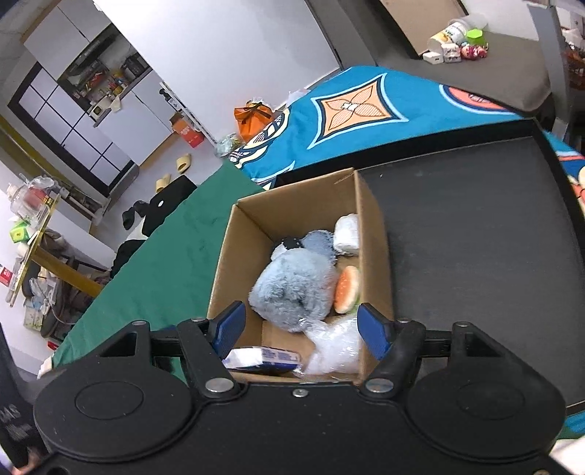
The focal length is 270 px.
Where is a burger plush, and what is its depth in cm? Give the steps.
Position in the image: (347, 289)
Edge pixels: (343, 314), (351, 265)
Size in pixels = sqrt((351 - 343)^2 + (314 - 265)^2) = 50 px
Real size: about 4.6 cm
Distance from the camera = focal length * real size / size in pixels = 270 * 4.6 / 50 = 24.8 cm
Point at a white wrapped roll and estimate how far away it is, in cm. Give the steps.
Position in the image: (347, 230)
Edge pixels: (346, 215), (346, 255)
Size in pixels = 255 - 215 = 40 px
Real size: about 4.5 cm
Distance from the camera = focal length * real size / size in pixels = 270 * 4.5 / 40 = 30.4 cm
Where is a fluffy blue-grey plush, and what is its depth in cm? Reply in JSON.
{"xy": [293, 289], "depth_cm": 24.6}
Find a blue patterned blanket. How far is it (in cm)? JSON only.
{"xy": [366, 110], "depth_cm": 45.8}
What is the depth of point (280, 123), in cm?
57.6
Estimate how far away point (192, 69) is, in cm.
112.2
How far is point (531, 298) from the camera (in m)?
0.19
